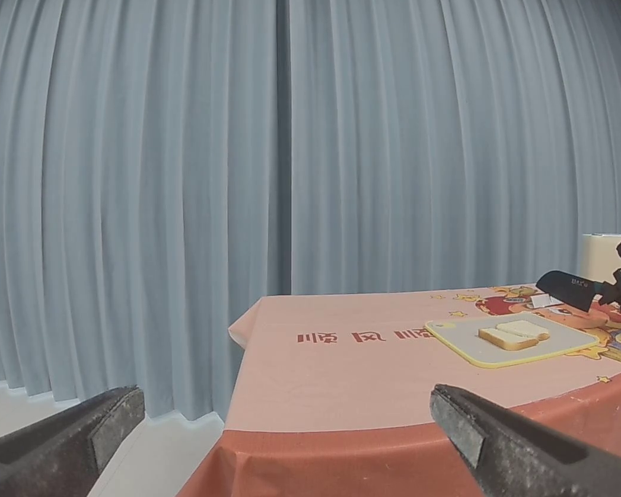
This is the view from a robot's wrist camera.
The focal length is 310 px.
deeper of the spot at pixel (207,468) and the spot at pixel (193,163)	The spot at pixel (193,163).
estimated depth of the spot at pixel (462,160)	1.35 metres.
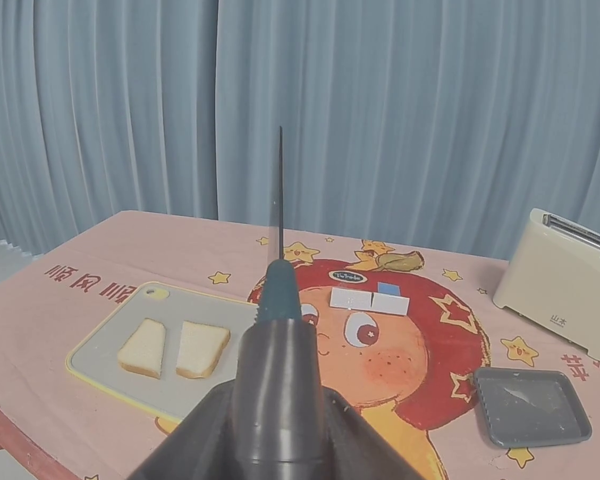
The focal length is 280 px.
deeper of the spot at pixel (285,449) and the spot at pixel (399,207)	The spot at pixel (399,207).
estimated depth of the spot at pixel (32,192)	1.34 metres.
